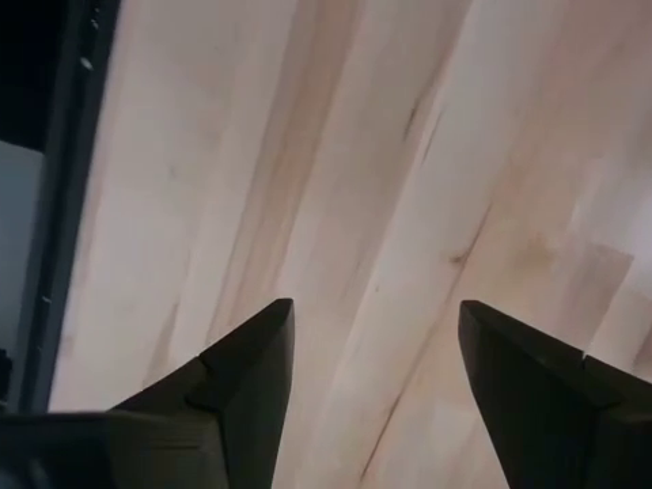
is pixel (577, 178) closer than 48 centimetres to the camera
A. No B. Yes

B

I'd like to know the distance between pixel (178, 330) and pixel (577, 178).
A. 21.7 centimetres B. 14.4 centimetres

A

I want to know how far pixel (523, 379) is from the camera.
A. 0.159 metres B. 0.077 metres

B

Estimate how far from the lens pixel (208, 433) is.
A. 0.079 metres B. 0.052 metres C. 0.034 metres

B

